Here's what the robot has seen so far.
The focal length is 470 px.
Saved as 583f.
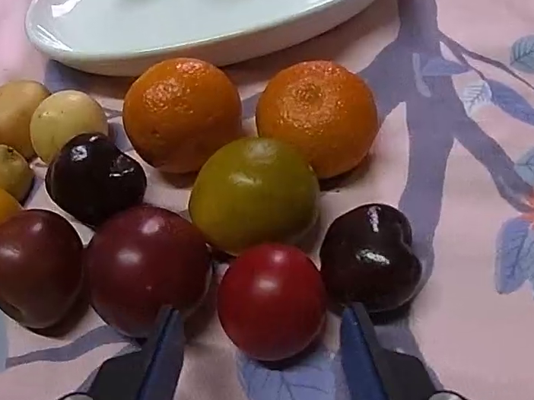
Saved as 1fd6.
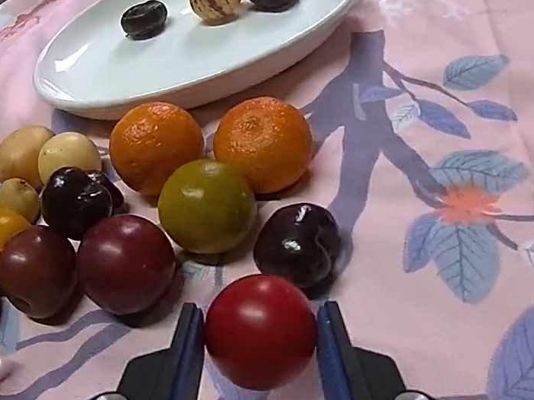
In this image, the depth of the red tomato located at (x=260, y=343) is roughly 11.1cm.
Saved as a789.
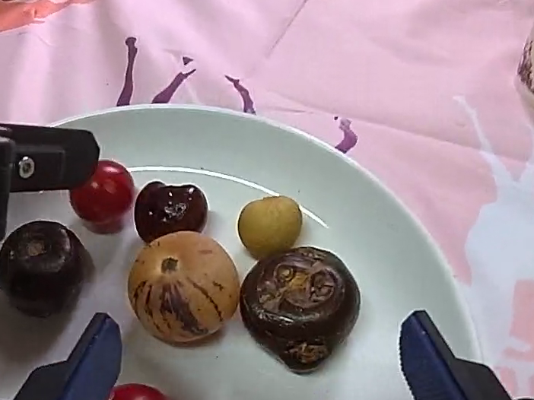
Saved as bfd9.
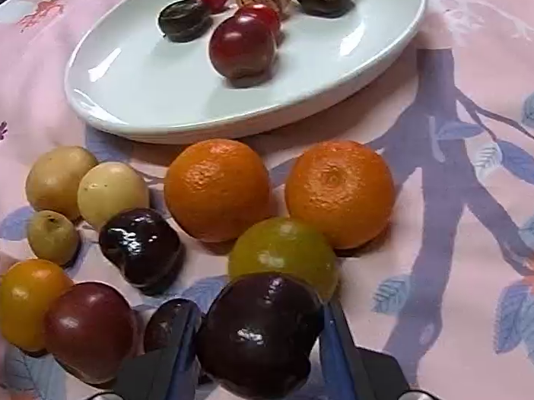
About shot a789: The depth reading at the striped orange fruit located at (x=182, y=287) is 15.7cm.
